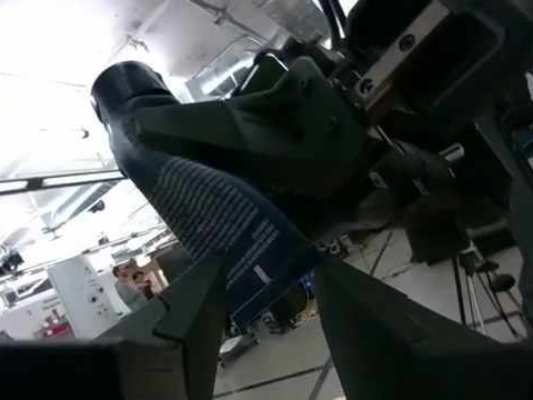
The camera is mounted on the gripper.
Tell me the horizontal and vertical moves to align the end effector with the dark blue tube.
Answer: 16 millimetres left, 10 millimetres up.
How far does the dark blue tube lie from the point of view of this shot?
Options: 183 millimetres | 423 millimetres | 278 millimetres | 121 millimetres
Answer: 121 millimetres
